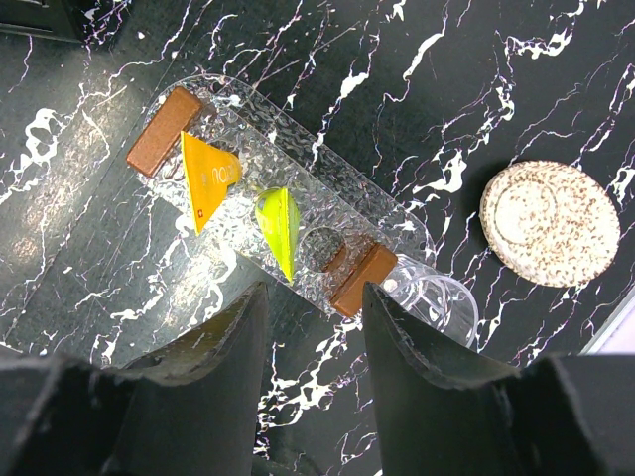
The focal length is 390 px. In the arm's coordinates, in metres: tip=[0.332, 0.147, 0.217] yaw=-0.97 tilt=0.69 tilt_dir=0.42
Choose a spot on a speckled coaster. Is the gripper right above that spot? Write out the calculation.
Speckled coaster: at (550, 222)
Spot straight below the gripper: (285, 219)
Gap right in the picture: about 0.262 m
Gap up in the picture: about -0.010 m
Picture right, in the arm's axes = (cos(yaw), sin(yaw)) = (cos(-0.97), sin(-0.97)) = (0.565, -0.825)
Picture up, in the arm's axes = (-sin(yaw), cos(yaw)) = (0.825, 0.565)
Move = gap right * picture right + gap up * picture up = 0.262 * (0.565, -0.825) + (-0.010) * (0.825, 0.565) = (0.140, -0.222) m
Target = tip + move = (0.332, 0.147) + (0.140, -0.222) = (0.472, -0.075) m
Length of the move = sqrt(0.140^2 + (-0.222)^2) = 0.262 m
Lined up (within 0.02 m)? 0.262 >= 0.02, so no
